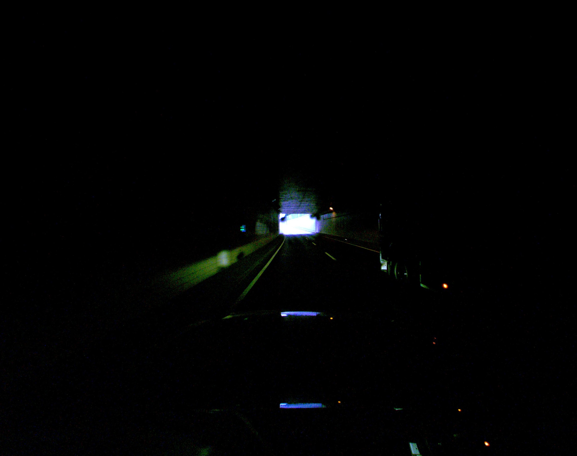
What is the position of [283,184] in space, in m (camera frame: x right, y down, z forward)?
(-0.71, -3.05, 15.99)

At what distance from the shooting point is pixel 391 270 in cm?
518

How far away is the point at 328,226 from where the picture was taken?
38342 mm

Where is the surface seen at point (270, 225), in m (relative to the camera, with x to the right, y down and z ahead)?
(-2.28, -0.08, 21.99)

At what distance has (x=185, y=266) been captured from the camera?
4826 mm

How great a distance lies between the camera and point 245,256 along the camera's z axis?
1067cm

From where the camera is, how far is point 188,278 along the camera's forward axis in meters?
4.98

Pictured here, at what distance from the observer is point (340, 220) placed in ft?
96.3

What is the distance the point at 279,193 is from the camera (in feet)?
65.2

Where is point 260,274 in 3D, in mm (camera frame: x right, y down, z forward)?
(-1079, 1577, 7255)

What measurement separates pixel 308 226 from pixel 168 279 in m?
64.6

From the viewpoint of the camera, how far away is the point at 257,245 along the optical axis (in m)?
14.2

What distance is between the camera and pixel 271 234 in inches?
892

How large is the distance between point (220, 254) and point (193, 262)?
1.86m
